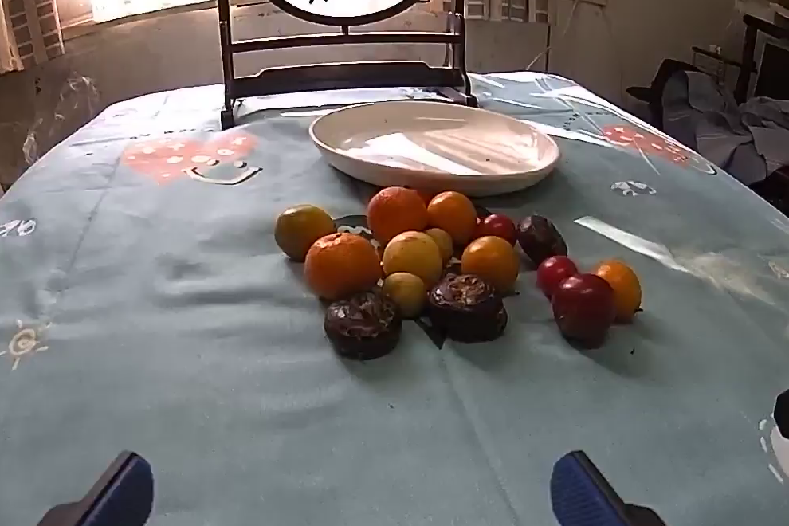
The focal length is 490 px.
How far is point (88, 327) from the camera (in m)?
0.284
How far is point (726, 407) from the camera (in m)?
0.208
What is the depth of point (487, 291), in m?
0.269
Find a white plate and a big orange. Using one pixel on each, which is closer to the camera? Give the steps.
White plate: at (426, 145), depth ≈ 51.4 cm
Big orange: at (395, 210), depth ≈ 33.4 cm
Depths: 33.4 < 51.4
Closer to the camera: big orange
